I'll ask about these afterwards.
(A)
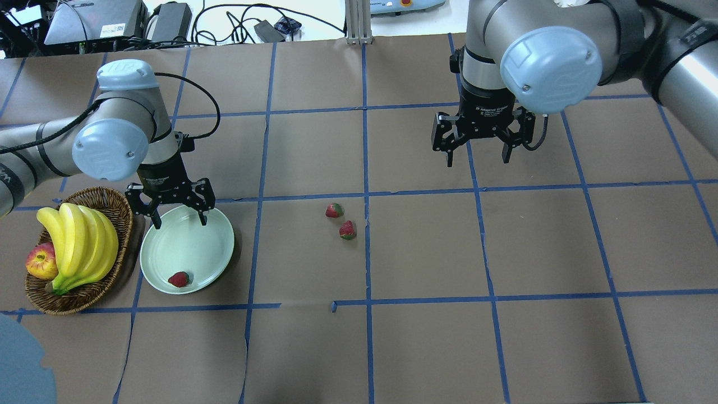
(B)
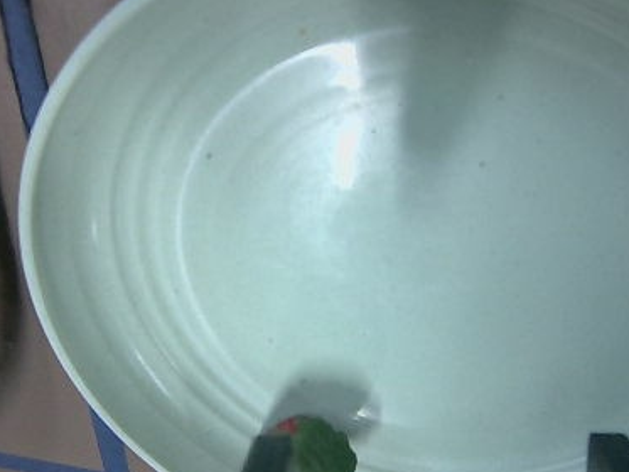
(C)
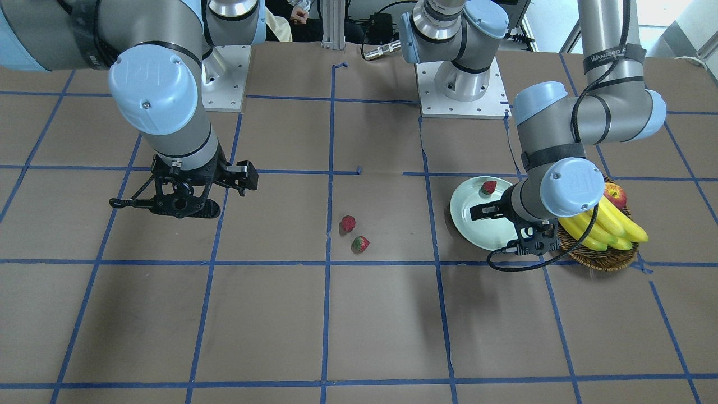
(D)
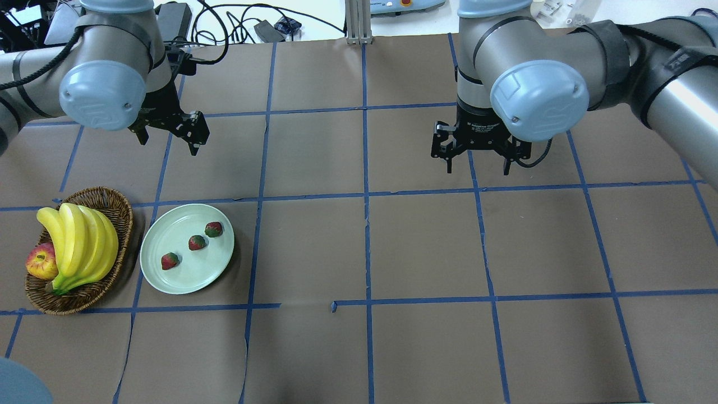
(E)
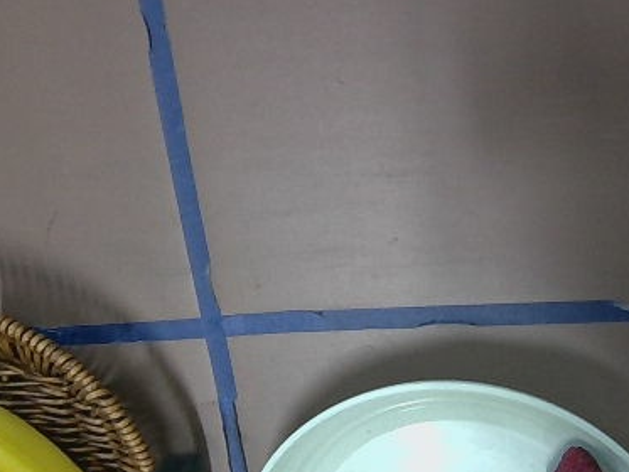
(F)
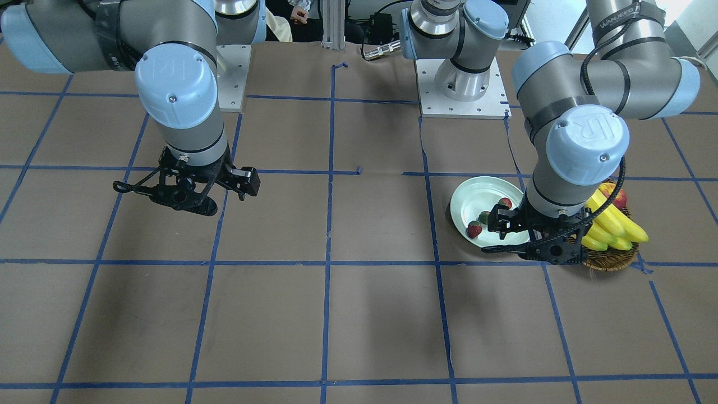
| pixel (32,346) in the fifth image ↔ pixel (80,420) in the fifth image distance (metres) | 0.058 |
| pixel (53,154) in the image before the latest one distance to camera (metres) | 0.355 |
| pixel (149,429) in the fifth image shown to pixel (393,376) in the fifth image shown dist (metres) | 0.124 |
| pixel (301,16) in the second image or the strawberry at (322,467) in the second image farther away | strawberry at (322,467) in the second image |
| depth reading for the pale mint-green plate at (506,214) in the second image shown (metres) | 0.182 |
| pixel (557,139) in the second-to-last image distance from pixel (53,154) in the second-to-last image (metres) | 0.213 |
